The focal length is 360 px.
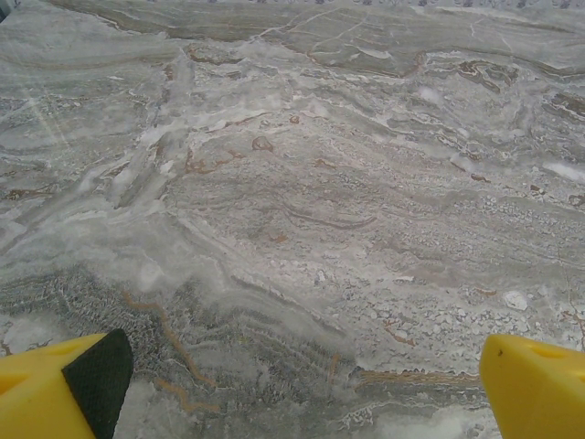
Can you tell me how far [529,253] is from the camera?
0.625ft

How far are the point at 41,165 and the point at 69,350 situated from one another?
0.608 feet

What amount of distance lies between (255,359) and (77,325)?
0.267 ft

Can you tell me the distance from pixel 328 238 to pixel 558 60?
0.298 metres

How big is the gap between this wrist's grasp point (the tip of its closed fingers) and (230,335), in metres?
0.074

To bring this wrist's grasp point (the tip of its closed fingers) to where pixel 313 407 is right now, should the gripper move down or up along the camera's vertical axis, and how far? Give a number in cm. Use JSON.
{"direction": "down", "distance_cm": 3.9}

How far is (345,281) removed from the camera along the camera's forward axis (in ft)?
0.579

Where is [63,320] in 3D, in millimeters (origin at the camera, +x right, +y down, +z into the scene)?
(-105, 45, 159)

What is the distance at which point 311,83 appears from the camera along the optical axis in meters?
0.282

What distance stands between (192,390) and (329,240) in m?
0.095

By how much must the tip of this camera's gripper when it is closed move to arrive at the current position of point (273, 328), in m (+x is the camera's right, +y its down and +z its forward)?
(-0.012, 0.014, 0.067)

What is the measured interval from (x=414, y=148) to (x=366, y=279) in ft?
0.354

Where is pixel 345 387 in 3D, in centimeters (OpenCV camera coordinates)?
(2.0, 6.9, 14.6)

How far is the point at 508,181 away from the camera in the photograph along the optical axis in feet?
0.733

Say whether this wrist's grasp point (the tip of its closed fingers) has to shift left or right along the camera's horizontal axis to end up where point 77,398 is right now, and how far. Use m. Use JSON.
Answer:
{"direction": "left", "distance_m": 0.047}

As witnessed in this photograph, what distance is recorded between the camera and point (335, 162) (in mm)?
228

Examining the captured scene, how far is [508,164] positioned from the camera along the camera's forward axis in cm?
23.3

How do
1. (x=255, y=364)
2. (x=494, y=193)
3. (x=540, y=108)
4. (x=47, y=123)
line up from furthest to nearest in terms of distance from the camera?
(x=540, y=108) → (x=47, y=123) → (x=494, y=193) → (x=255, y=364)

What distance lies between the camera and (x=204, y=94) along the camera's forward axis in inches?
10.57

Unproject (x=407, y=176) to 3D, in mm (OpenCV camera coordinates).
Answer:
(69, -27, 223)

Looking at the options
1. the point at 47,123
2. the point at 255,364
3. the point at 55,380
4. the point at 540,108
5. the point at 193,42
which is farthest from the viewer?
the point at 193,42

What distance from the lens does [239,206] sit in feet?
0.666

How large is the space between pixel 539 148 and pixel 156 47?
0.314 m

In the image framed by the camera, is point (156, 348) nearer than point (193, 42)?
Yes

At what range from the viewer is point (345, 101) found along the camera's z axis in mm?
269

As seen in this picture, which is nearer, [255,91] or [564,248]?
[564,248]
